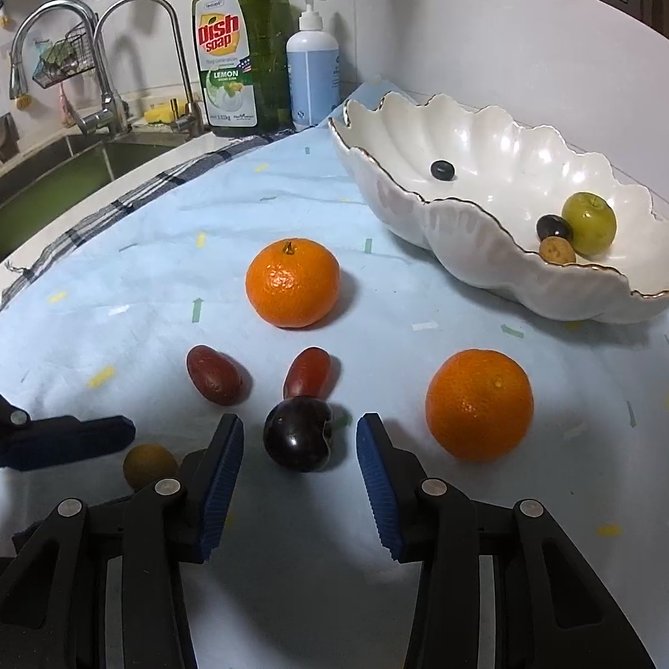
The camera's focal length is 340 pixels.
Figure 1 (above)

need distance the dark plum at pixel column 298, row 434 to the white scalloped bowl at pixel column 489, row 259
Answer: About 106 millimeters
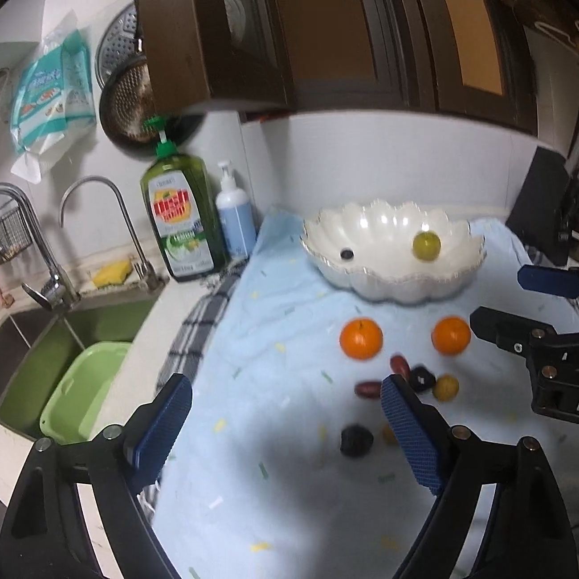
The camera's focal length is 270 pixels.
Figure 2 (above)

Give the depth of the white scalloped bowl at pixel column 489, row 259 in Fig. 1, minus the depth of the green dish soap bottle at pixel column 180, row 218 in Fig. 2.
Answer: -273 millimeters
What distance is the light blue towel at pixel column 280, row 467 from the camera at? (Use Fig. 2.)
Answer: About 194 millimeters
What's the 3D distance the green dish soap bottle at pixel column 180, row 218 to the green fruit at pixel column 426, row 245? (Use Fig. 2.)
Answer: About 390 millimeters
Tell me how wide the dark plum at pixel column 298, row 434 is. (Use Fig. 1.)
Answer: About 25 millimeters
